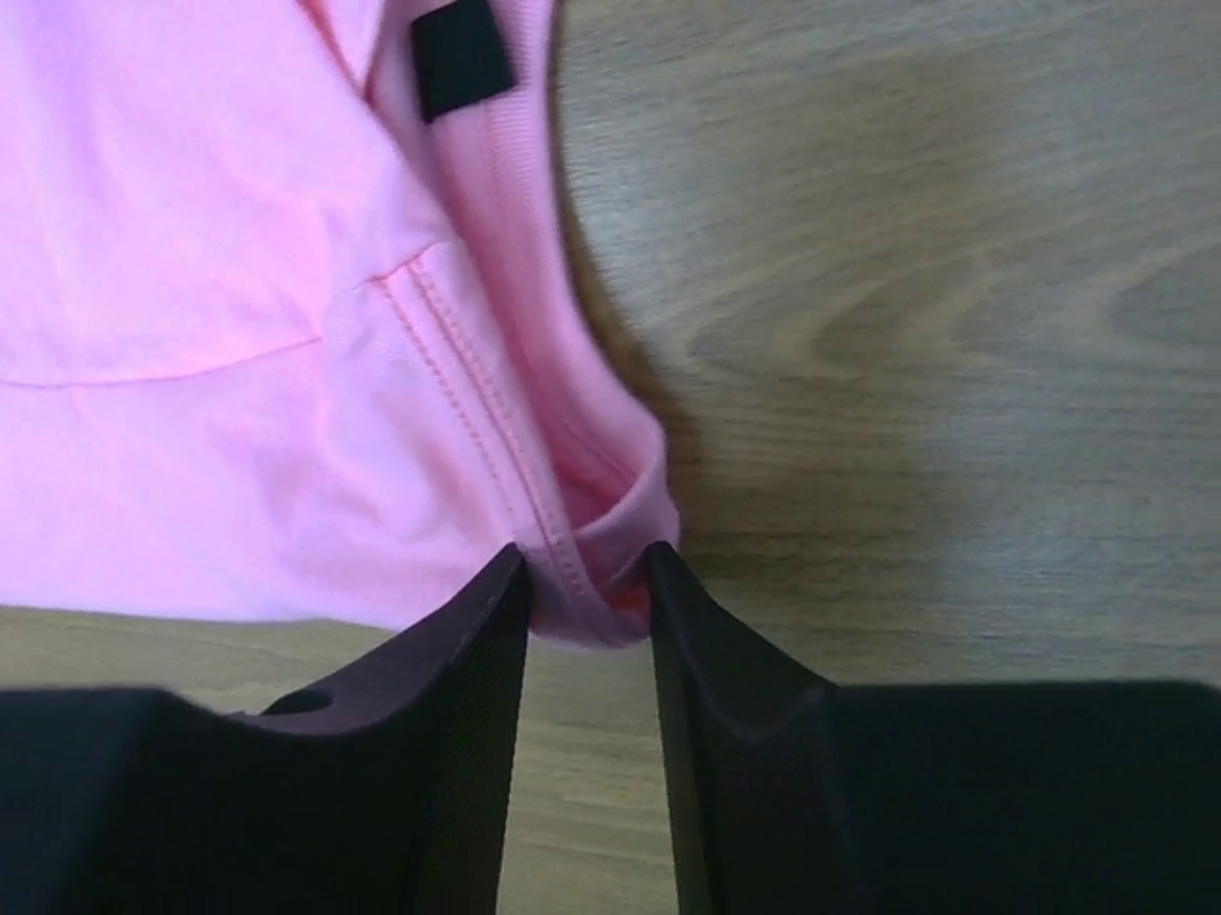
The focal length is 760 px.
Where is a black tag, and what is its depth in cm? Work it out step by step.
Pixel: (460, 52)
Edges: (417, 71), (500, 38)
Span in pixels = √((500 − 417)² + (71 − 38)²) = 89 px
Physical span ≈ 1.6 cm
Depth = focal length × physical span ÷ span in pixels = 760 × 1.6 ÷ 89 = 13.7 cm
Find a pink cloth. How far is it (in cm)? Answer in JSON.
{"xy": [302, 372], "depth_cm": 15.7}
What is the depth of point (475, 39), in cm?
13.2
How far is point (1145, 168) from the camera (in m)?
0.110
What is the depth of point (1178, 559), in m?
0.124
